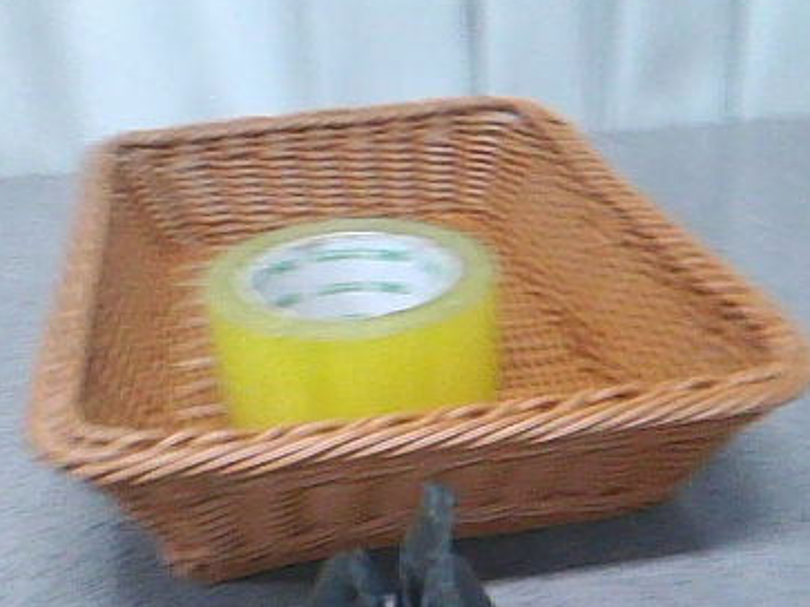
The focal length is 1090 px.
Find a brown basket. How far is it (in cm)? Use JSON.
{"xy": [641, 351], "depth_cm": 41.8}
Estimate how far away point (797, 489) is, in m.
0.386
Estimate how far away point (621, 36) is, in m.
0.761
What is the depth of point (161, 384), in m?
0.435
